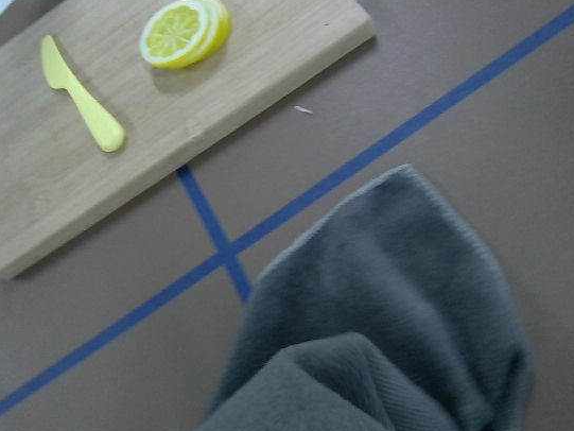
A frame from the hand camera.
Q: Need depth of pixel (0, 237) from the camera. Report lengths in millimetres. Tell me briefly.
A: The distance between the lens and pixel (0, 237) is 374mm.
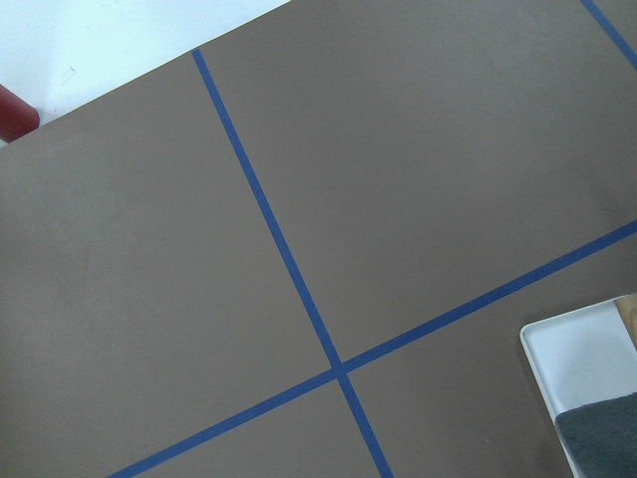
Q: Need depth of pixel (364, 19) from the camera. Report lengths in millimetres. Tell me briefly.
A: The distance between the lens and pixel (364, 19) is 518mm.
